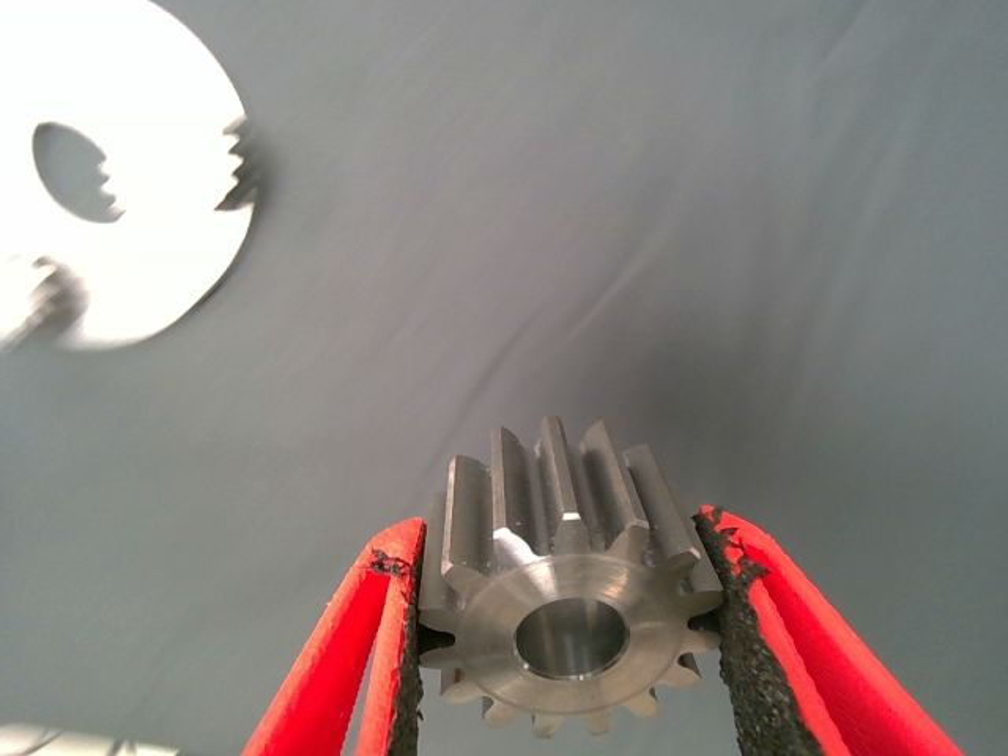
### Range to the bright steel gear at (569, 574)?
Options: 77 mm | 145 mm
77 mm

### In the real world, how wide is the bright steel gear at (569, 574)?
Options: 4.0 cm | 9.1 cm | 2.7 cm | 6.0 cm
4.0 cm

